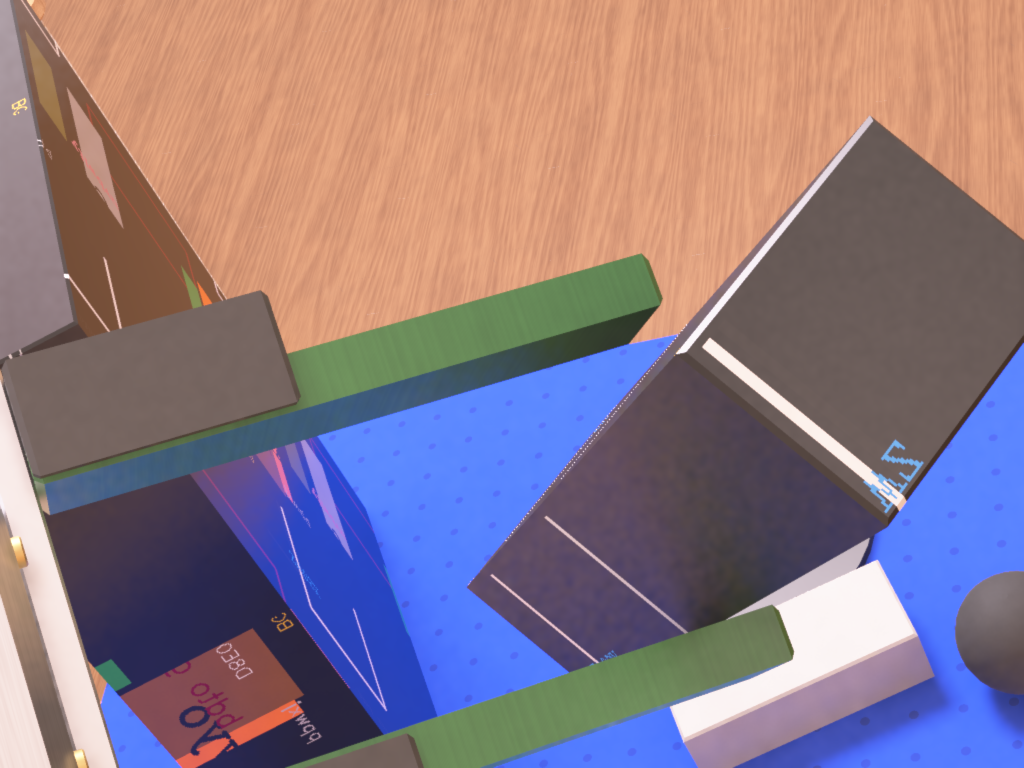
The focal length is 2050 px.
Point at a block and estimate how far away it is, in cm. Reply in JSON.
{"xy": [823, 678], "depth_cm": 67.7}
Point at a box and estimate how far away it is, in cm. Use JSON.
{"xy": [774, 414], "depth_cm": 26.3}
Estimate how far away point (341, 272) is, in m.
2.39
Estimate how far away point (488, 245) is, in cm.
231.6
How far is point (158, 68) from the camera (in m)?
2.87
